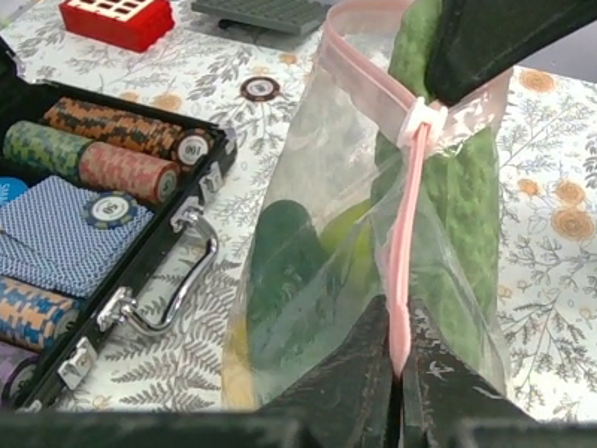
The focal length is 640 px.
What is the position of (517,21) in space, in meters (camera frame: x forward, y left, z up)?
(0.182, -0.065, 0.060)

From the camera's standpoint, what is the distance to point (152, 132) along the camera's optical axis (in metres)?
0.578

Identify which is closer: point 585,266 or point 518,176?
point 585,266

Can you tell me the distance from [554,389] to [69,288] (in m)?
0.354

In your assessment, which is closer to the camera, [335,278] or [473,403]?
[473,403]

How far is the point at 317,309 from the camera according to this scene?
0.635 feet

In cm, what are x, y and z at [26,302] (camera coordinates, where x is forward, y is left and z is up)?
(45.4, 17.5, -5.2)

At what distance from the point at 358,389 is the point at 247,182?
0.508 meters

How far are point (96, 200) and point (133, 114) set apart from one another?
99mm

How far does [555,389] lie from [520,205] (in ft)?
0.608

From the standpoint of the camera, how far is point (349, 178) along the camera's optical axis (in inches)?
7.89

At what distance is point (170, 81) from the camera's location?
0.697 metres

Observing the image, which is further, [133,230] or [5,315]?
[133,230]

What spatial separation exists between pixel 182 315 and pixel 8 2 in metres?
0.509

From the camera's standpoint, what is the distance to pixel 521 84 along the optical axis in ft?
2.240

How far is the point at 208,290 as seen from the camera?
20.18 inches

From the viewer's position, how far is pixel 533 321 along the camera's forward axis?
47.8 centimetres

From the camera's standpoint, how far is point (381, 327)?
0.118 metres

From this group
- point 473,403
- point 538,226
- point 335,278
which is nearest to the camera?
point 473,403

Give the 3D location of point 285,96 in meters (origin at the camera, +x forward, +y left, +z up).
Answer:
(0.675, 0.010, 0.131)

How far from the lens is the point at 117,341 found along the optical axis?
0.486 metres

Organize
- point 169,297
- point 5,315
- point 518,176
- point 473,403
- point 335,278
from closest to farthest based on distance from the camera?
point 473,403
point 335,278
point 5,315
point 169,297
point 518,176

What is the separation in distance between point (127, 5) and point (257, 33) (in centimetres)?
14.1
